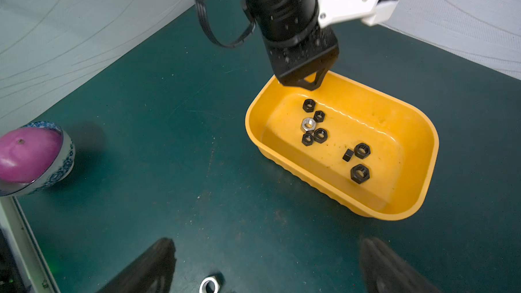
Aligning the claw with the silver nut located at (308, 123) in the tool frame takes 8 cm right and 4 cm down.
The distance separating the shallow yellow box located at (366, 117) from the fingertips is 31 cm.
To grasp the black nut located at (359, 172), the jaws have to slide right.
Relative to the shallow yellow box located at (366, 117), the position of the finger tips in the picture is lower.
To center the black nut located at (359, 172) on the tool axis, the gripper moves 15 cm right and 9 cm down.
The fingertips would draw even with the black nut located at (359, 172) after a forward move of 19 cm.
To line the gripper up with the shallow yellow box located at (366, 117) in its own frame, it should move 17 cm right and 3 cm down.
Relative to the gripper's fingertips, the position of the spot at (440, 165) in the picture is higher.
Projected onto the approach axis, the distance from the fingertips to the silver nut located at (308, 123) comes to 26 cm.
